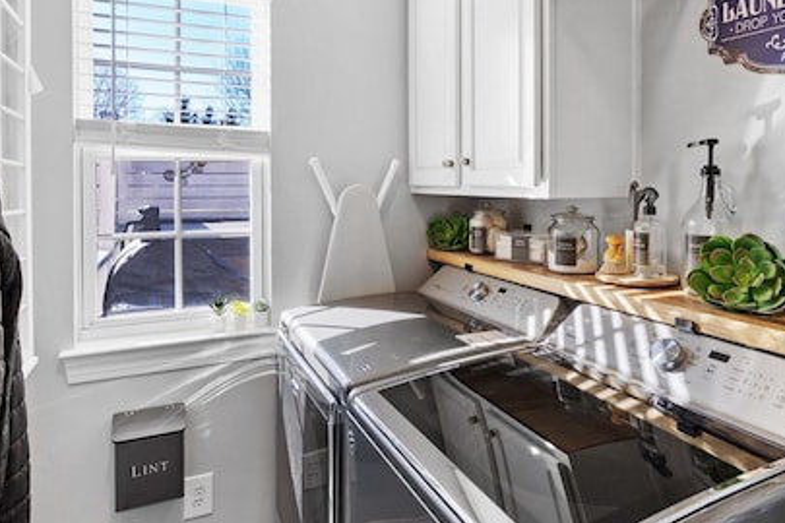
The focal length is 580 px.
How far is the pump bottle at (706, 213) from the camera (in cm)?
140.8
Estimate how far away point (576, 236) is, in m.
1.74
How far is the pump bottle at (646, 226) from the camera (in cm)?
153.6
